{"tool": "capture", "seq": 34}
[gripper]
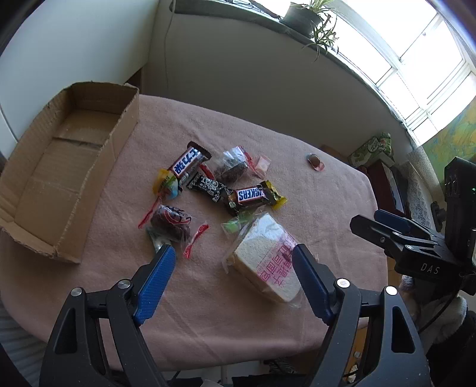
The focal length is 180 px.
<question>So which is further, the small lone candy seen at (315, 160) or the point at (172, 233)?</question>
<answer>The small lone candy seen at (315, 160) is farther.</answer>
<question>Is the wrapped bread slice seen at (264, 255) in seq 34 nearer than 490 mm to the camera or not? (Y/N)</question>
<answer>Y</answer>
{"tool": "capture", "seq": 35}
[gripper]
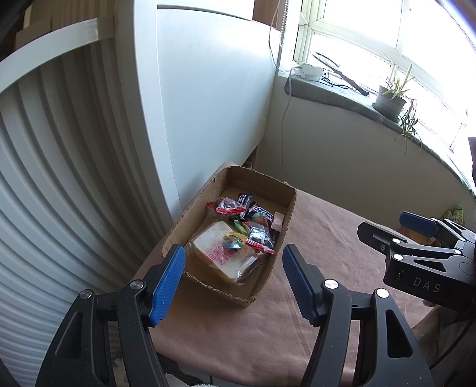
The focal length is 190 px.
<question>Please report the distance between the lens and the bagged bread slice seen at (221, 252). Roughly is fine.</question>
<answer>295 mm.</answer>
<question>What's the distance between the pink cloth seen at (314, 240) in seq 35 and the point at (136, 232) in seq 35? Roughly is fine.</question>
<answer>Looks like 458 mm.</answer>
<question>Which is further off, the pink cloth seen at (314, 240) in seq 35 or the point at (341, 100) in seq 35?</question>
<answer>The point at (341, 100) in seq 35 is deeper.</answer>
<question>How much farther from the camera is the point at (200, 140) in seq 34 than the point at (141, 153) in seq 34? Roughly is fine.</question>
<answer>43 mm.</answer>
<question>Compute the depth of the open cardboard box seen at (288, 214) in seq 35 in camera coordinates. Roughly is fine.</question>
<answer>Somewhere near 367 mm.</answer>
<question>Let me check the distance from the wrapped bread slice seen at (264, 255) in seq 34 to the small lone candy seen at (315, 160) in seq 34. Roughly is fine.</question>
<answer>About 249 mm, straight-line.</answer>
